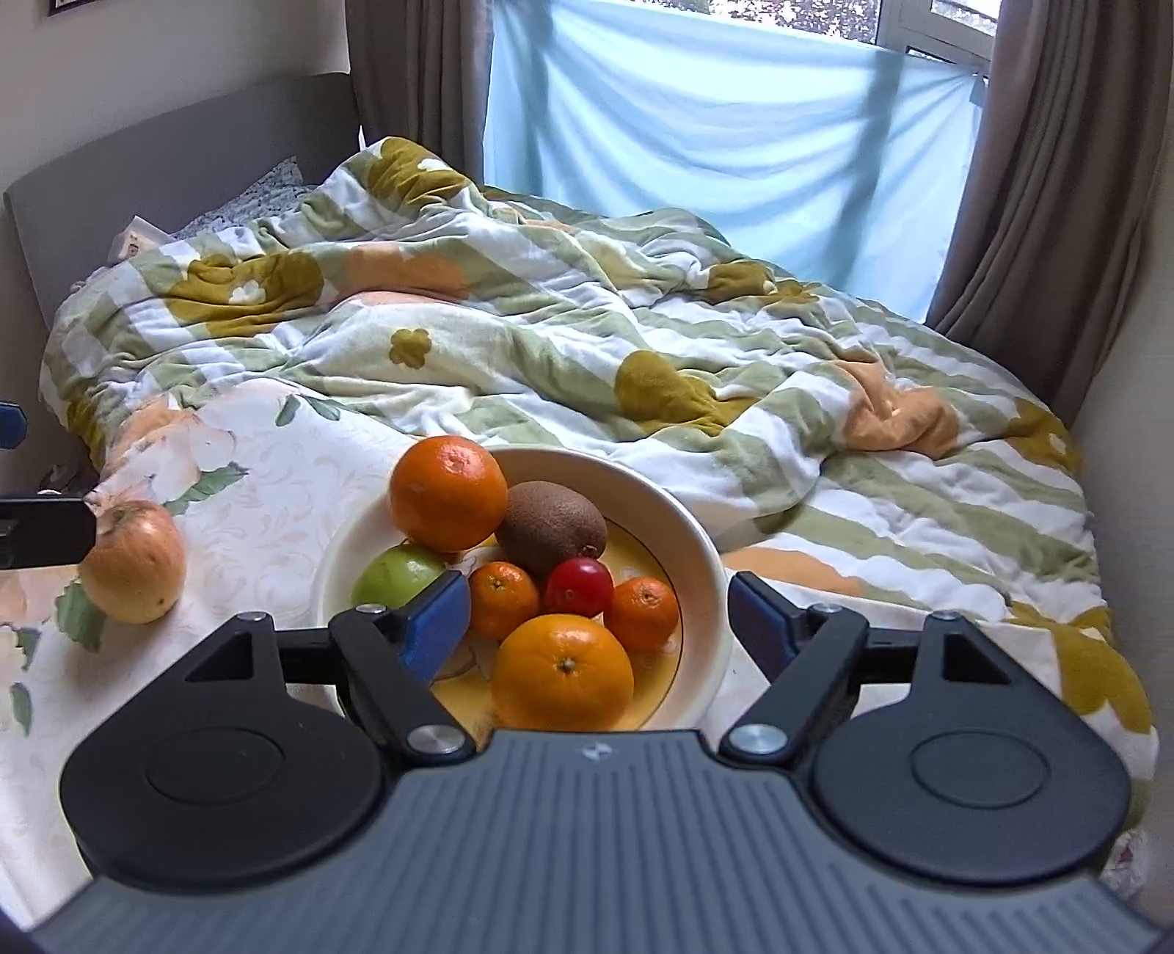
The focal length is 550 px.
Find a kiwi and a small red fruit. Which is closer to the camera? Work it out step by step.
Kiwi: at (552, 525), depth: about 25.4 cm
Small red fruit: at (580, 588), depth: about 22.9 cm
Depths: 22.9 < 25.4
Closer to the camera: small red fruit
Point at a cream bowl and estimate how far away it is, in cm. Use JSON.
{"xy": [625, 498], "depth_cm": 29.8}
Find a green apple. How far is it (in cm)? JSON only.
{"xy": [401, 571], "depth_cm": 21.6}
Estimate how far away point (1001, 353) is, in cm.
98.5
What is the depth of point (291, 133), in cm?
111.8
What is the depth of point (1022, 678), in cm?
6.0
